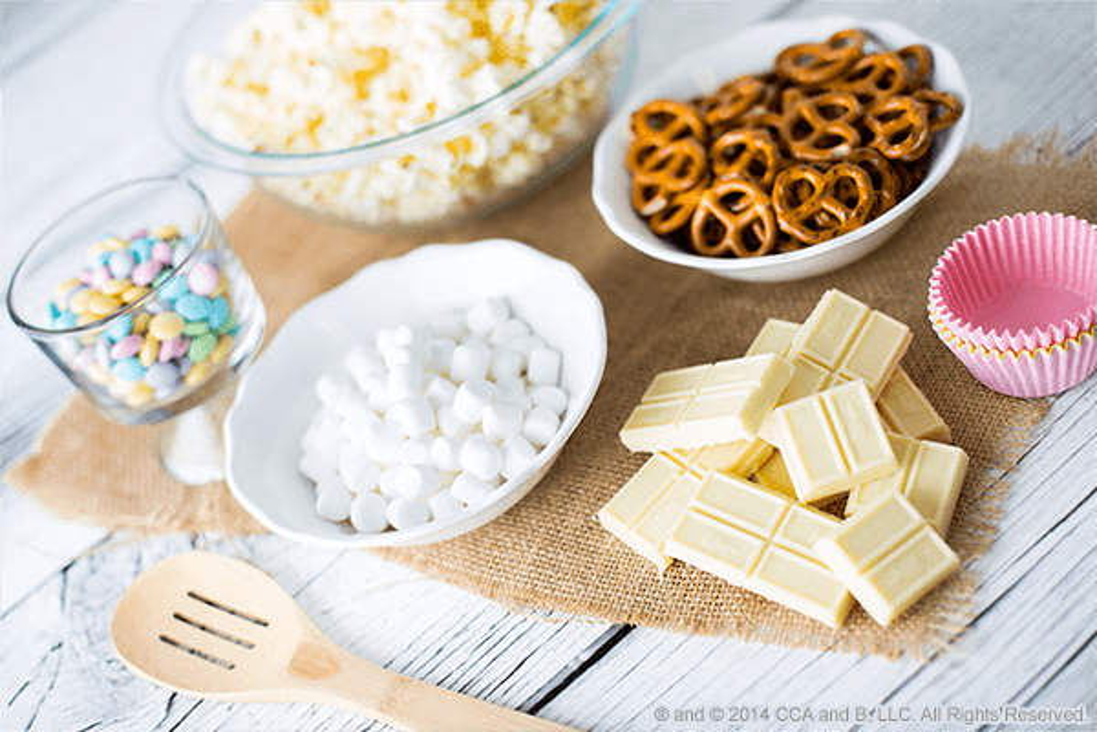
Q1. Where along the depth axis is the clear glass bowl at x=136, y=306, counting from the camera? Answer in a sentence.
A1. The z-distance from the camera to the clear glass bowl at x=136, y=306 is 18.5 in.

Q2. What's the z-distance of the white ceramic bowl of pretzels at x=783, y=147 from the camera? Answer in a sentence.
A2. The camera sees the white ceramic bowl of pretzels at x=783, y=147 at a depth of 19.9 in.

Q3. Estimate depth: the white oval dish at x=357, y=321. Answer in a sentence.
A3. In this image, the depth of the white oval dish at x=357, y=321 is roughly 20.9 in.

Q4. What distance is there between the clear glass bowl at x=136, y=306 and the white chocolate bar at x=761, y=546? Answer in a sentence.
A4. Between the clear glass bowl at x=136, y=306 and the white chocolate bar at x=761, y=546, the distance is 9.5 in.

